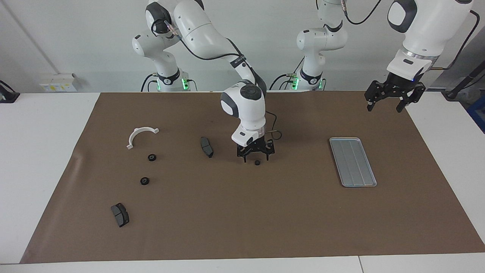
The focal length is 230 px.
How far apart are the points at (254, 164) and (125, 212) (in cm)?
52.9
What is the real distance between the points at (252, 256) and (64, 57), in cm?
193.6
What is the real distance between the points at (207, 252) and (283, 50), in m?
1.50
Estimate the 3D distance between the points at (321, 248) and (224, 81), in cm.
153.8
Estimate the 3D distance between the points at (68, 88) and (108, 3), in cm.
83.3
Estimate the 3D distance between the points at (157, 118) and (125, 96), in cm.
24.1
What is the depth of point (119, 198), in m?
0.89
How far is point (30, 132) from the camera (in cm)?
106.2
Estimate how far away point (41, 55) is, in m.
1.70
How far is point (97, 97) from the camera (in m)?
1.21
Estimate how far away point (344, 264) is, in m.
0.77
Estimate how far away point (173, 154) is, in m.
1.01
